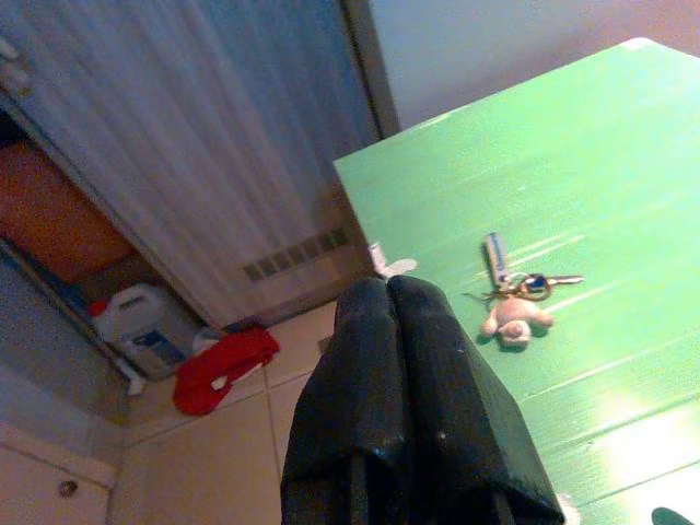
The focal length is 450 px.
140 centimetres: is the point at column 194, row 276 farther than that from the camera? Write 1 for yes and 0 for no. 0
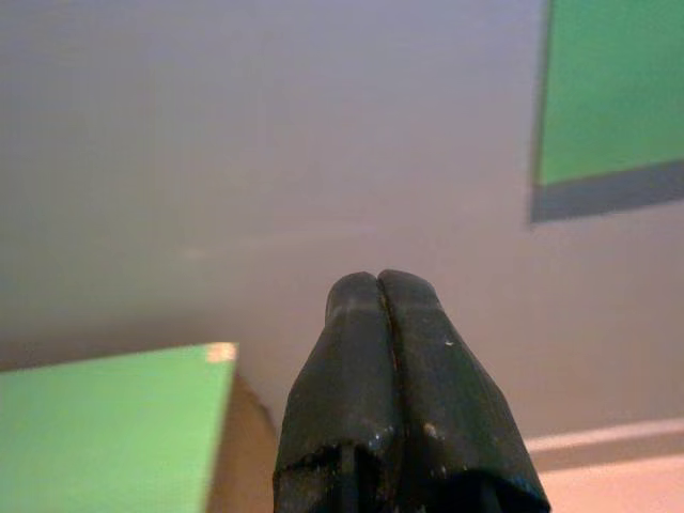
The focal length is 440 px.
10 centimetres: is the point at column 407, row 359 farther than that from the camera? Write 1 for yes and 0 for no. 0
